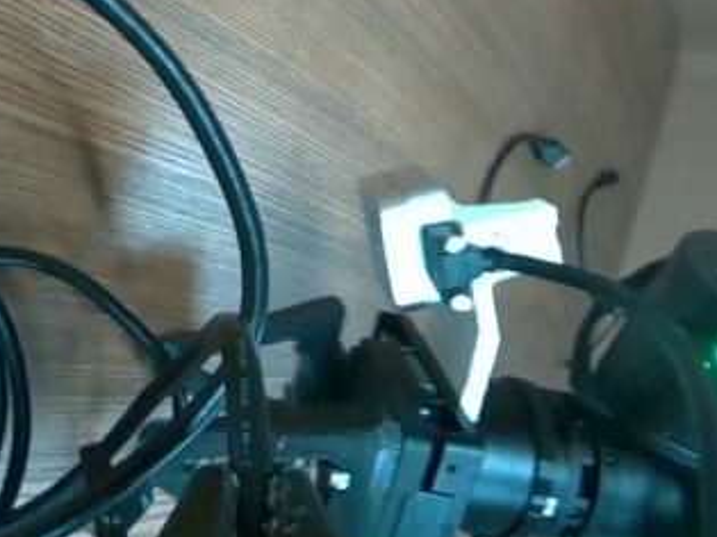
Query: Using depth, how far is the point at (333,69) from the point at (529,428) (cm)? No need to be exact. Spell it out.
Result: nineteen centimetres
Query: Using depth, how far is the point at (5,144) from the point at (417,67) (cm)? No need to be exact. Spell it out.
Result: twenty-six centimetres
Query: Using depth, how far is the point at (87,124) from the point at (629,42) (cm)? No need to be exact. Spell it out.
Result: sixty-six centimetres
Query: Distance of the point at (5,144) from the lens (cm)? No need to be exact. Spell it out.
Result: twenty-one centimetres
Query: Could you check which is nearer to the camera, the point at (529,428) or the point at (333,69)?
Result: the point at (529,428)
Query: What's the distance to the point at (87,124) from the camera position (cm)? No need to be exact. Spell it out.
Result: twenty-four centimetres
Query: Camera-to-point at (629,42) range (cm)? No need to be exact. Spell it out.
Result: seventy-seven centimetres
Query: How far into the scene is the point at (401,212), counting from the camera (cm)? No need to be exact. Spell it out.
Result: twenty-three centimetres
